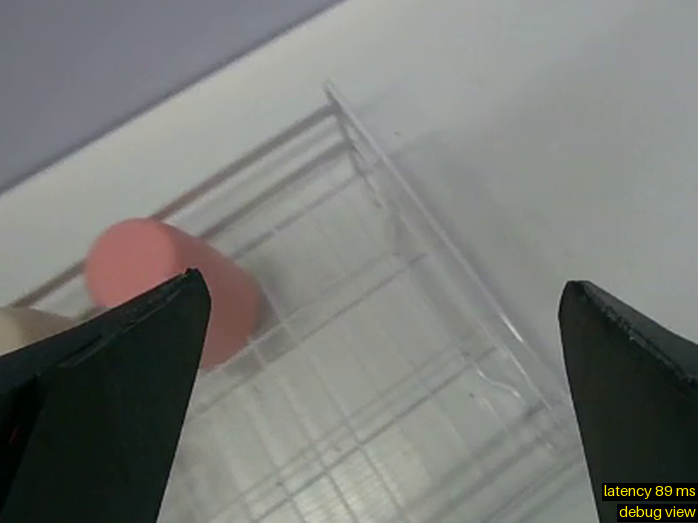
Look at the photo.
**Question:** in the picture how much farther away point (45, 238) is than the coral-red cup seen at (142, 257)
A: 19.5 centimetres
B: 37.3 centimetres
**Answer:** A

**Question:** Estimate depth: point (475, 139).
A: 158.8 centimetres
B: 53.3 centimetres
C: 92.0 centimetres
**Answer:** B

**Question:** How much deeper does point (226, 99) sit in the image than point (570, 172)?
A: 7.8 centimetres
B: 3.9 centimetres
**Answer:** A

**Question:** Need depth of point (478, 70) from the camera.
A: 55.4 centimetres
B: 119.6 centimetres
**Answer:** A

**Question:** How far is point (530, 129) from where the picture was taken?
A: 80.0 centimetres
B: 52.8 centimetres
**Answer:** B

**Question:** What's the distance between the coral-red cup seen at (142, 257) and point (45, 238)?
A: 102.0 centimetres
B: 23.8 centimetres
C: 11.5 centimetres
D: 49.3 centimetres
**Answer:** B

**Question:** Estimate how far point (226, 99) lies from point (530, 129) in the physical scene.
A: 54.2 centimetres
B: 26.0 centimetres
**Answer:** B

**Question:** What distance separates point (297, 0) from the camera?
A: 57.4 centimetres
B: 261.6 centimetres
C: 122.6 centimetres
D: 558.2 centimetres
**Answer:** A

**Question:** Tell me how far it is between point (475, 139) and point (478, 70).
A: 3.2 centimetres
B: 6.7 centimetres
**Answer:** B

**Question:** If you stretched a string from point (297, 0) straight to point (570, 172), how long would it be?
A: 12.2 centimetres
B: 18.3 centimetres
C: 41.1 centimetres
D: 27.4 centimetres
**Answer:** D

